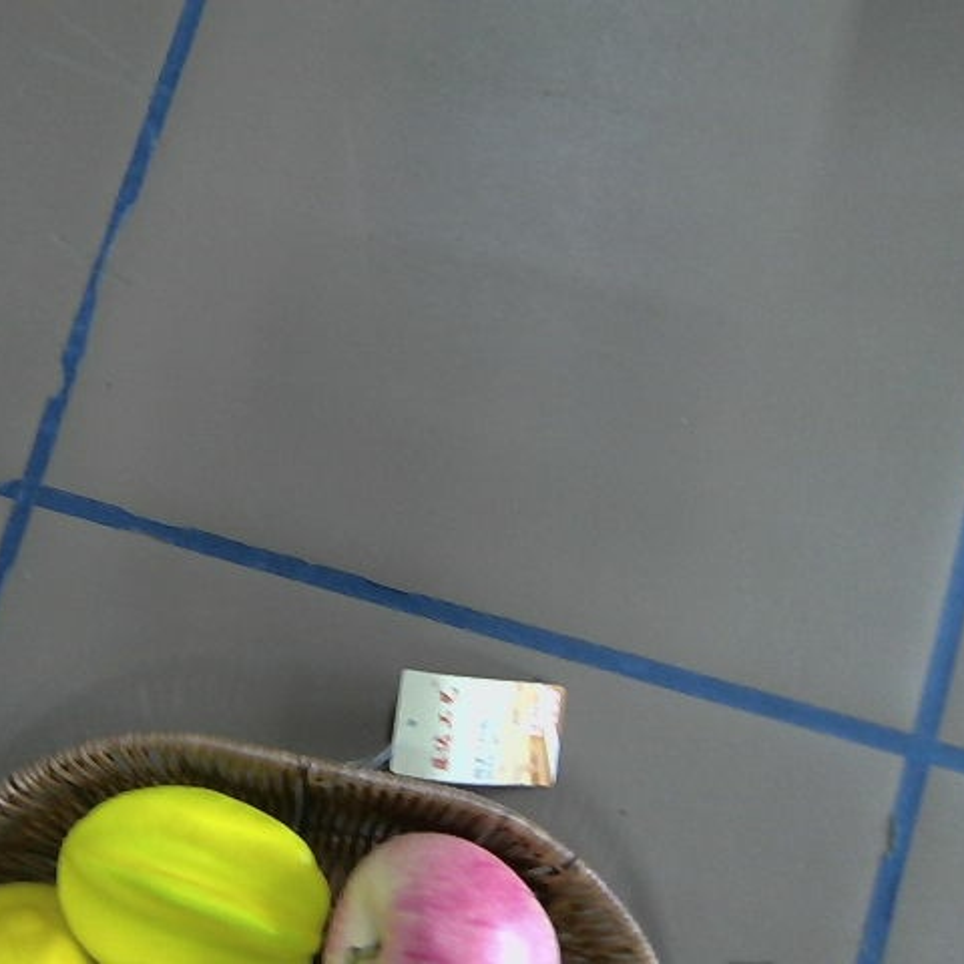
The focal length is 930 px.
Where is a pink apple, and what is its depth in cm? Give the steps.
Position in the image: (430, 898)
Endpoints: (340, 898), (535, 898)
Apparent size = 535 − 340 = 195 px
Physical size ≈ 7.1 cm
Distance = focal length × physical size ÷ apparent size = 930 × 7.1 ÷ 195 = 33.9 cm
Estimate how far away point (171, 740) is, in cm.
36.4
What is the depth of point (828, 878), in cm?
38.2
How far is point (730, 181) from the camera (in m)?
0.42
